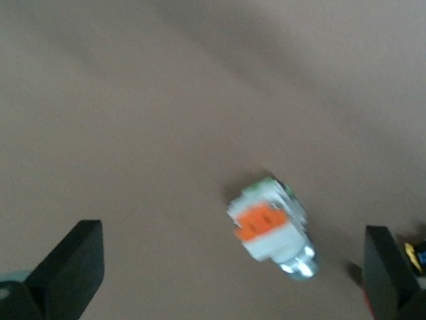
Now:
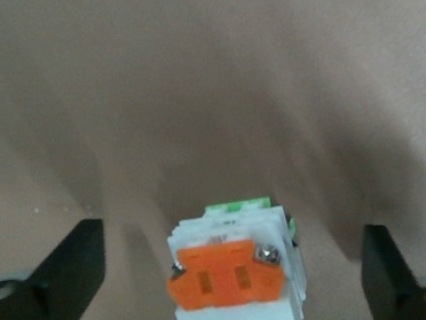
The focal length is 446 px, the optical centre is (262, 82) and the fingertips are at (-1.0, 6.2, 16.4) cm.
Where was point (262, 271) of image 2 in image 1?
[271, 215]
